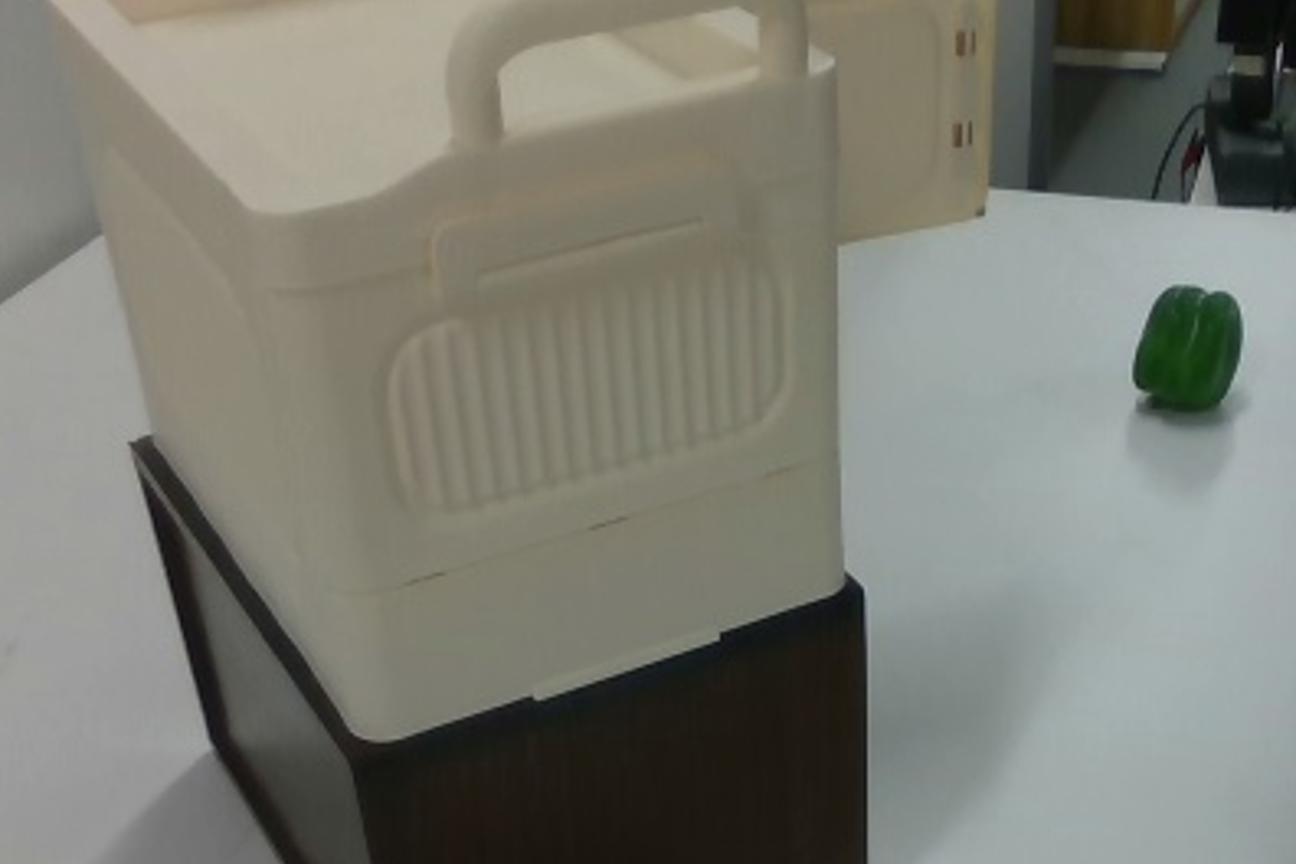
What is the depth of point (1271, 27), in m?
1.043
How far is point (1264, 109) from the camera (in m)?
1.081
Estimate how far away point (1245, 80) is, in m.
1.071
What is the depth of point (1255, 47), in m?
1.044
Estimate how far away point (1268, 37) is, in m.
1.038
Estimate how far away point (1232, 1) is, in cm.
103.7
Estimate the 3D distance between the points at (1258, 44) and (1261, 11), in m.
0.016
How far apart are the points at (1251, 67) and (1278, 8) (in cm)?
3.2
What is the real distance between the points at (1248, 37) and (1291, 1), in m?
0.035
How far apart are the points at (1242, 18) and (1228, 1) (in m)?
0.026
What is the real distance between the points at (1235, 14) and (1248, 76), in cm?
3.5
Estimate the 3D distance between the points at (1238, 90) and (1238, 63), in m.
0.014
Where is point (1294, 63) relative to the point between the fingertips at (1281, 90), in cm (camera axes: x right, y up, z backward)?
1.6, 2.5, -3.2
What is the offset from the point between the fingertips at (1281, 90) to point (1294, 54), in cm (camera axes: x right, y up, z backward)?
1.5, 3.0, -2.9
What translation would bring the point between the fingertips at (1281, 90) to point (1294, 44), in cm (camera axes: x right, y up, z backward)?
1.4, 3.5, -2.6
